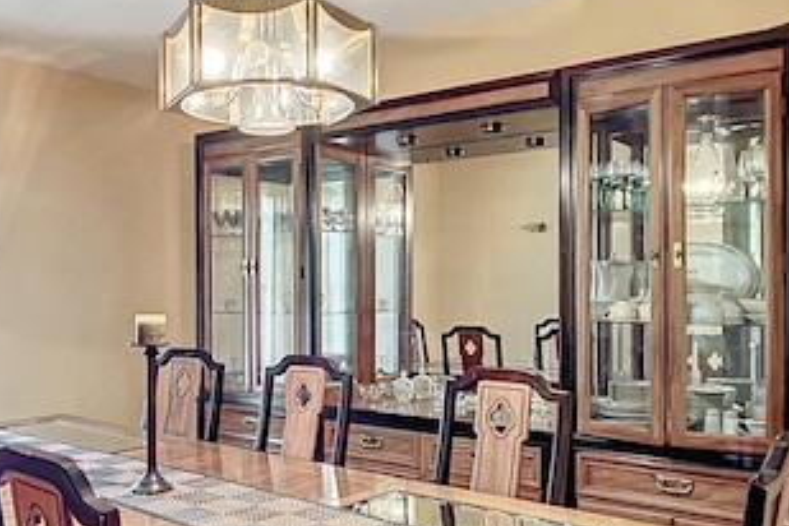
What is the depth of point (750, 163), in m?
2.770
